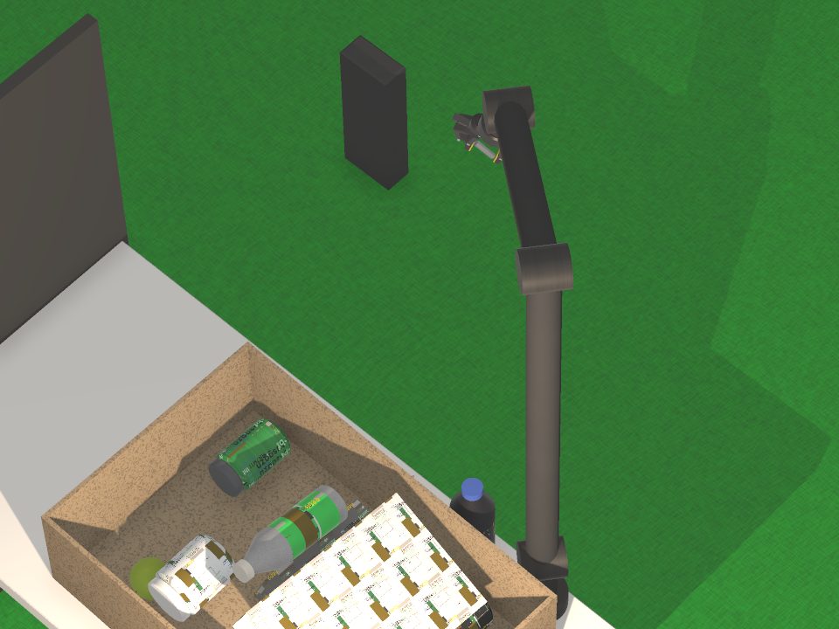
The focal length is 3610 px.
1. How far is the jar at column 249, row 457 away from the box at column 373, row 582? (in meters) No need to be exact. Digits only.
0.3
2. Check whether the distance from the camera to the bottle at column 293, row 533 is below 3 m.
no
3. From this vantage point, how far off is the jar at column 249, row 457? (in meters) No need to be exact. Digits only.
5.2
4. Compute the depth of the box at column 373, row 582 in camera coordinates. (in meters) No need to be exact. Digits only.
4.9
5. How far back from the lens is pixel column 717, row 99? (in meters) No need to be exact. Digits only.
6.4
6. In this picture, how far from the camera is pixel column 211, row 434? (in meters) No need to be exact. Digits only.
5.2
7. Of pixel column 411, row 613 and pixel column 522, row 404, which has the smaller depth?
pixel column 411, row 613
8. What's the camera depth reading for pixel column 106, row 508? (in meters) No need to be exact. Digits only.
5.1
